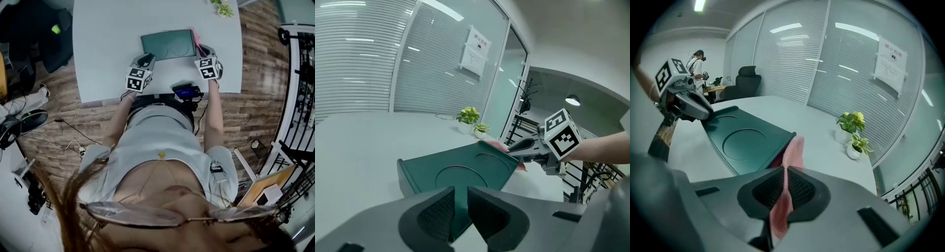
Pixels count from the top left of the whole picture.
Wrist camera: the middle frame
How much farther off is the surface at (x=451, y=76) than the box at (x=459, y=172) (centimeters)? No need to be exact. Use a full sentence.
The depth gap between the box at (x=459, y=172) and the farther surface at (x=451, y=76) is 69cm.
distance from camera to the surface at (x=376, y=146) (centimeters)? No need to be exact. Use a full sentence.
The surface at (x=376, y=146) is at a depth of 21cm.
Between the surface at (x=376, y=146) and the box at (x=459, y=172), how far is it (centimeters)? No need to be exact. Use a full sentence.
Taking depth into account, the box at (x=459, y=172) and the surface at (x=376, y=146) are 28cm apart.
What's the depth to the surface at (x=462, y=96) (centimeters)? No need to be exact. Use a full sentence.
The distance between the lens and the surface at (x=462, y=96) is 100cm.
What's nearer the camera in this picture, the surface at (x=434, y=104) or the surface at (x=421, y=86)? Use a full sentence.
Of the surface at (x=434, y=104) and the surface at (x=421, y=86), the shallower in depth is the surface at (x=421, y=86).
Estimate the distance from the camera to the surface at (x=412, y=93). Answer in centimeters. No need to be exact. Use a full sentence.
The surface at (x=412, y=93) is at a depth of 66cm.
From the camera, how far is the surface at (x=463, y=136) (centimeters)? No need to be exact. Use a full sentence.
The surface at (x=463, y=136) is at a depth of 52cm.
